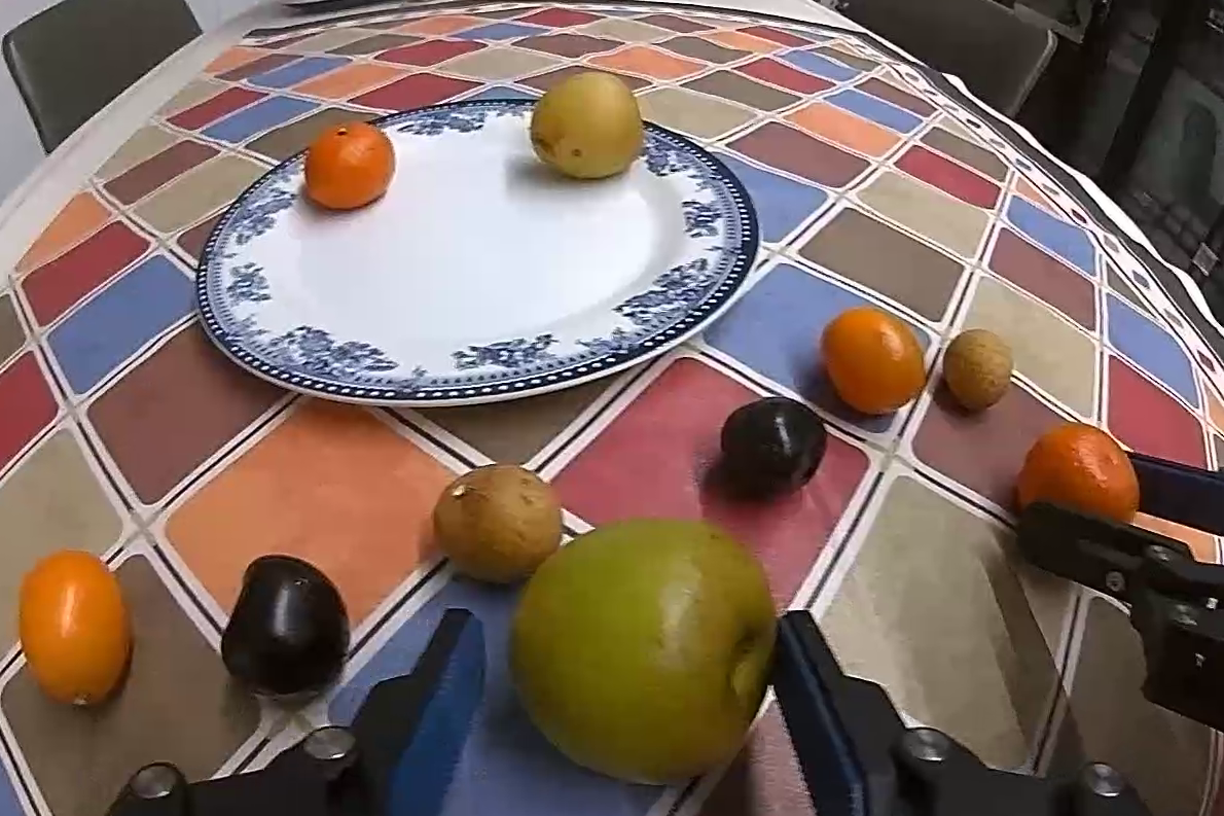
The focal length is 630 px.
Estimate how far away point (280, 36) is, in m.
0.46
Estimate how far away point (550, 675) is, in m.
0.10
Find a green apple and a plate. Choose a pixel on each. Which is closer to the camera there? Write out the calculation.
Green apple: pixel (647, 629), depth ≈ 9.3 cm
Plate: pixel (493, 276), depth ≈ 20.6 cm
Compare the depths: 9.3 < 20.6
Closer to the camera: green apple
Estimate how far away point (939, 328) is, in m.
0.22
